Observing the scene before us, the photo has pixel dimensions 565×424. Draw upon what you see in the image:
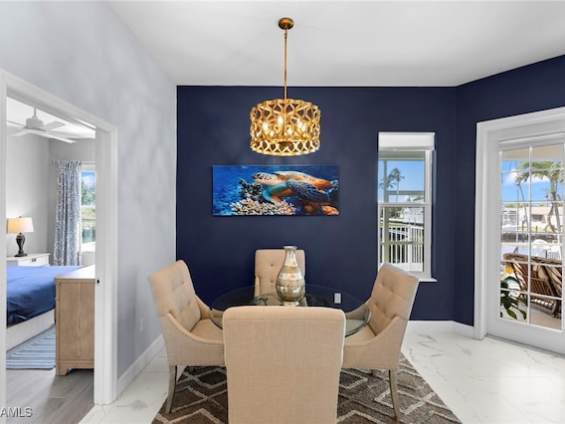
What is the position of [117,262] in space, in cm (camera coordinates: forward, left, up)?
(231, 121, -37)

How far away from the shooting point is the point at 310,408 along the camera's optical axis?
4.92ft

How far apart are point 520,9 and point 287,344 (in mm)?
2710

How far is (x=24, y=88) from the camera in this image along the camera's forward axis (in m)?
1.46

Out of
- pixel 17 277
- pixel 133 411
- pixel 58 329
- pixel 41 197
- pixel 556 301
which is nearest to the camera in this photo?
pixel 133 411

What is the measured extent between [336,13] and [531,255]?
9.89 feet

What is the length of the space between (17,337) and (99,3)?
3.16m

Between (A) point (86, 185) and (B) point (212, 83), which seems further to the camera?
(A) point (86, 185)

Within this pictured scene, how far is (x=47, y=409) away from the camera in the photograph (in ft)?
7.08

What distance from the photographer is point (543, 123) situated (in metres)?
3.11

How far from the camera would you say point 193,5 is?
2.14 meters

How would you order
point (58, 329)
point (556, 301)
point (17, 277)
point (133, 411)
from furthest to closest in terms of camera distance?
1. point (17, 277)
2. point (556, 301)
3. point (58, 329)
4. point (133, 411)

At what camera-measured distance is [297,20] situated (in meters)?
2.31

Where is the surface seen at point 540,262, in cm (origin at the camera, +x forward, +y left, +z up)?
(316, -260, -50)

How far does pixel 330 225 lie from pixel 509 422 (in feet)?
7.17

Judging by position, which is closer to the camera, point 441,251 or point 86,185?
point 441,251

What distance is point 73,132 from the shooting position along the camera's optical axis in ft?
16.5

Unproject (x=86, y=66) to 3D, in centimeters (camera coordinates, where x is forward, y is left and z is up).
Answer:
(194, 122, 90)

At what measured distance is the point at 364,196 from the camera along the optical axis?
362 centimetres

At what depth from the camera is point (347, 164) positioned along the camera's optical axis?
3.61m

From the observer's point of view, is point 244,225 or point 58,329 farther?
point 244,225

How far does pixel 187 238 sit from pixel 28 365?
5.81 feet

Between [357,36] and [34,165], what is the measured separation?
5692 mm
